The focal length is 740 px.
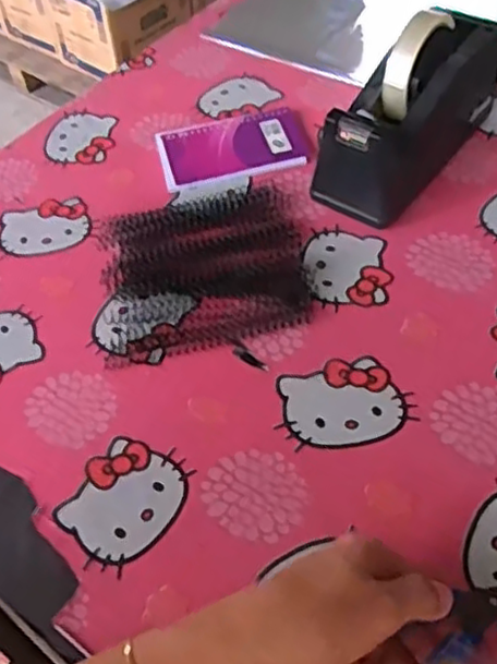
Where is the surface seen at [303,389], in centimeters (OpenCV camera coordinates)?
(3.9, 4.1, 53.1)

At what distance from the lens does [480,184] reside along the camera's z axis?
658 mm

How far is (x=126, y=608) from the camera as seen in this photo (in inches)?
17.25

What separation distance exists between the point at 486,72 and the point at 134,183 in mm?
335

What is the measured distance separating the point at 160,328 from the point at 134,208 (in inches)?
5.65

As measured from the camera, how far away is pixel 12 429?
20.56 inches

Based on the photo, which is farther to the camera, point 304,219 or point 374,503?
point 304,219

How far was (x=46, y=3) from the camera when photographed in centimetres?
228.7

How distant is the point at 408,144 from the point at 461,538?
1.053 ft

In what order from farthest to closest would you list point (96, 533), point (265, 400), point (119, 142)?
point (119, 142)
point (265, 400)
point (96, 533)

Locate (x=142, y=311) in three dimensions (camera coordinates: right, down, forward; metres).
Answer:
(-0.084, -0.016, 0.581)

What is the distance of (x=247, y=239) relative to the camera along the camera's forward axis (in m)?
0.626

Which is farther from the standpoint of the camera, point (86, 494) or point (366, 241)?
point (366, 241)

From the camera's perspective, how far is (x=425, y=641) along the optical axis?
0.399 metres

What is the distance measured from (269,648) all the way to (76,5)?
7.279 ft

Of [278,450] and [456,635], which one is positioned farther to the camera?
[278,450]

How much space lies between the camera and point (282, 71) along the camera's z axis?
80.8 centimetres

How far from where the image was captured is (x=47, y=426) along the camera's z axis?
1.714 ft

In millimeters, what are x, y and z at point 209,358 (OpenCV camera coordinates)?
(-29, 20, 555)

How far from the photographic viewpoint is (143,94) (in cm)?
79.3

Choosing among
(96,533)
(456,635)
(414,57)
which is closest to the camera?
(456,635)

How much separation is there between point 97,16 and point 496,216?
1.821 meters

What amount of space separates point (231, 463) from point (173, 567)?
0.078 m
